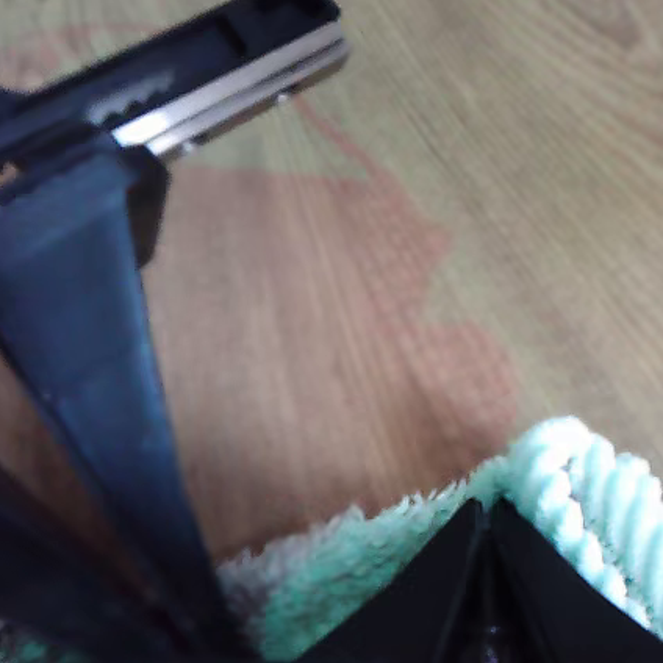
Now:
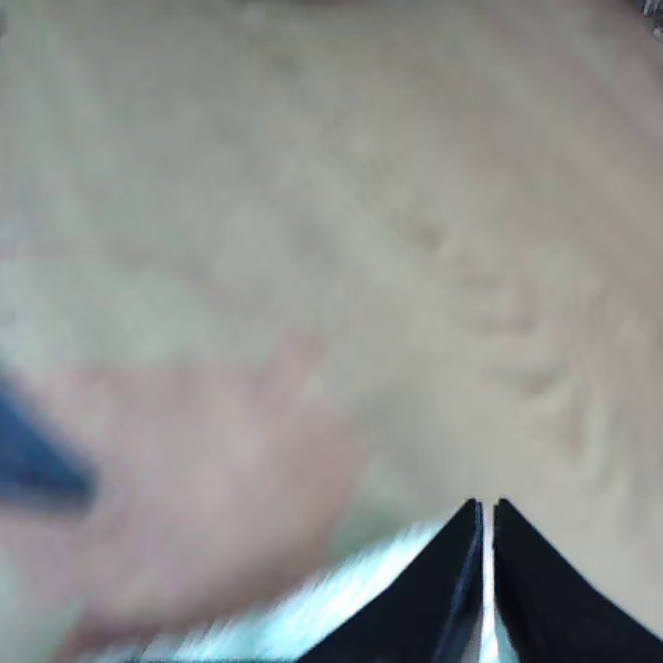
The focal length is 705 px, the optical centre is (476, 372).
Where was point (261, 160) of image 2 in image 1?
out of view
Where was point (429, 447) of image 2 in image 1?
[581, 321]
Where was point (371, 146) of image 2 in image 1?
out of view
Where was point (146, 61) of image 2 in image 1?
out of view
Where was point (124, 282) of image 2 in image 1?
hidden
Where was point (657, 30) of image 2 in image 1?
out of view
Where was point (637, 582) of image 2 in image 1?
out of view
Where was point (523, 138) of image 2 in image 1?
out of view
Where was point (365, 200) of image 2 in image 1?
out of view
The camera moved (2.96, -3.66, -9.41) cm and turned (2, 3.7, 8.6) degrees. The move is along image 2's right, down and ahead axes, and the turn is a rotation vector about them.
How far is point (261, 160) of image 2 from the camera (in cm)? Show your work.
Match in image 1: out of view, so can't triangulate
Depth by eye ≈ 34.9 cm
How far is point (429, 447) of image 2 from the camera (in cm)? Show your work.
Match in image 1: (581, 321)
Lens distortion: small
With the camera's turn undone = (581, 321) rotated by (-2, -3.7, -8.6) degrees = (528, 334)
Parallax in y = 334 − 447 = -113 px
Pixels from centre = 334 − 372 = -38 px
Depth = (focal length × move down − pixels from centre × move ahead) ÷ parallax = (705 × (-3.66) − (-38) × (-9.41)) ÷ (-113) = (-2580.3 − 357.58) ÷ (-113) = -2937.88 ÷ (-113) = 26.0 cm
